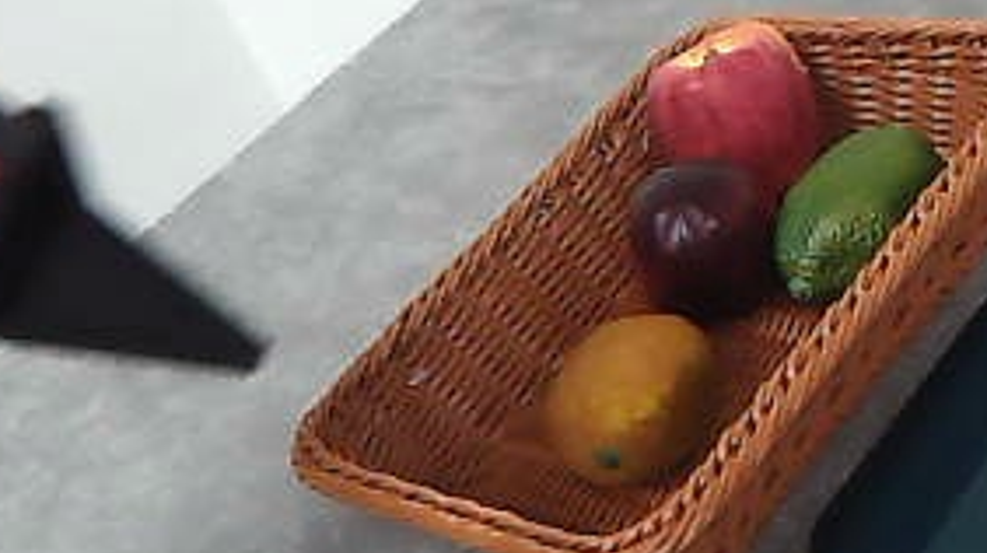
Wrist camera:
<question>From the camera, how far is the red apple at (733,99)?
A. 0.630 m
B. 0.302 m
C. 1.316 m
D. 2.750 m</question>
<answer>A</answer>
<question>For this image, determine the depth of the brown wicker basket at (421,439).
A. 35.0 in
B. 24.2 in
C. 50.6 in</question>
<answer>B</answer>
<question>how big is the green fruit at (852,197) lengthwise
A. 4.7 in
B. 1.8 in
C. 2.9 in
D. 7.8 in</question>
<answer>C</answer>
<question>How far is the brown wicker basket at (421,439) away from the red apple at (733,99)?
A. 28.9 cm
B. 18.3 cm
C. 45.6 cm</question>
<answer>B</answer>
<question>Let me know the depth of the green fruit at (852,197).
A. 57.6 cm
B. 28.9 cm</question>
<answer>A</answer>
